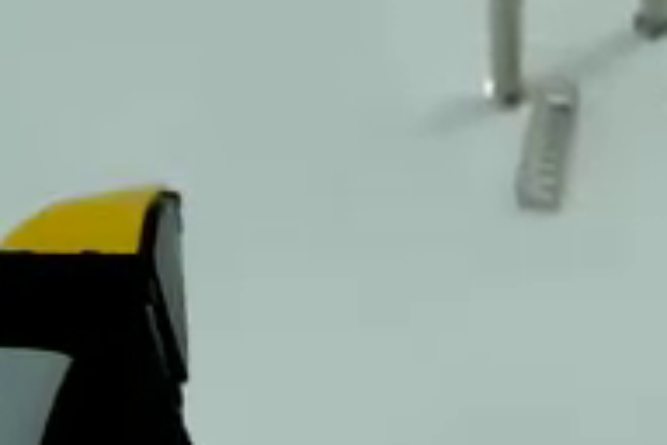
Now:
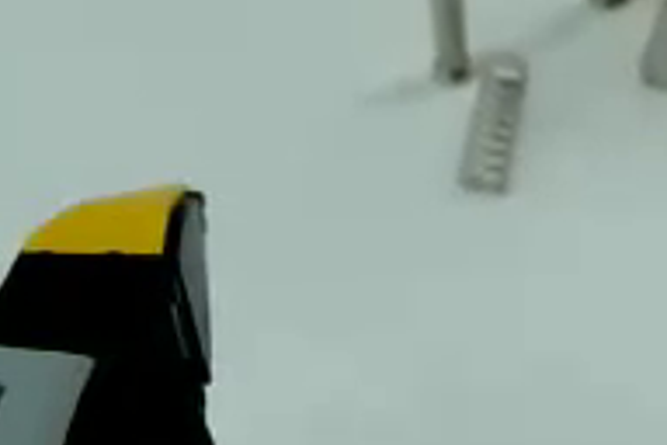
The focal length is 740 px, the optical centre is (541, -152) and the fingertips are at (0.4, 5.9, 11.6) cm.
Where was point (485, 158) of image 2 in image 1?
[537, 178]
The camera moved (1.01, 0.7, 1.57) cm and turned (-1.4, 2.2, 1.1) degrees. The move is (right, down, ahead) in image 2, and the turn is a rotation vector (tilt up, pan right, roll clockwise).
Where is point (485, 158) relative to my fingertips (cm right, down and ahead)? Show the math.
In image 1: (537, 178)
Lens distortion: too large to triangulate
Depth ≈ 22.6 cm
Right of the camera ≈ -1.9 cm
Down from the camera ≈ 10.1 cm
Offset = (right, down, depth) - fingertips = (-1.9, 10.1, 22.6) - (0.4, 5.9, 11.6) = (-2.3, 4.2, 11.0) cm
Between the fingers? no
